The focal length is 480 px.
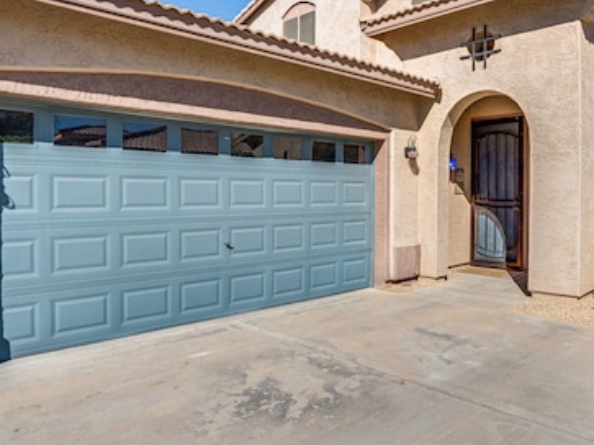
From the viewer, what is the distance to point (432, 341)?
20.9ft

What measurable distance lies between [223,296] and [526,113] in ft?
19.9

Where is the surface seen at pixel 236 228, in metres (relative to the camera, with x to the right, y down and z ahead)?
(-0.91, 0.07, 7.82)

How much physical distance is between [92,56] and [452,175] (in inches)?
315

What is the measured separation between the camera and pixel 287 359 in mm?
5916

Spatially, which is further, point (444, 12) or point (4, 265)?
point (444, 12)

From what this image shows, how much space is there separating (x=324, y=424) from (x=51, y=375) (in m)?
3.17

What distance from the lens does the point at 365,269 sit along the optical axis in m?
9.61

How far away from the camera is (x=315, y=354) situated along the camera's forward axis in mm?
6035

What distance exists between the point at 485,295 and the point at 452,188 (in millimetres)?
3220

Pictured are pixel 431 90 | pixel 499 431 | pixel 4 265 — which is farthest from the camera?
pixel 431 90

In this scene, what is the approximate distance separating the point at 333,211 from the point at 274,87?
8.35ft

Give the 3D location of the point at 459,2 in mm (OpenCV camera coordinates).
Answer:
(2996, -4062, 8348)

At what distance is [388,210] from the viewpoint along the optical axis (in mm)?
9685

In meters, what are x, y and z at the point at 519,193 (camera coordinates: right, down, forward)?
(5.17, -0.66, 10.63)

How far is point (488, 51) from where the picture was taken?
8.53 m

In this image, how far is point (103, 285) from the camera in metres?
6.74

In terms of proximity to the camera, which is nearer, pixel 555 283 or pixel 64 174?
pixel 64 174

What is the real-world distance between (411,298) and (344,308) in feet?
4.50

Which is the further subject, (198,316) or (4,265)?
(198,316)

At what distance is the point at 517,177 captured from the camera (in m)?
10.6

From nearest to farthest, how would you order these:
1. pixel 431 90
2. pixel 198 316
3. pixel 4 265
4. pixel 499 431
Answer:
pixel 499 431, pixel 4 265, pixel 198 316, pixel 431 90

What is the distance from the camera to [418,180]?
1003 centimetres
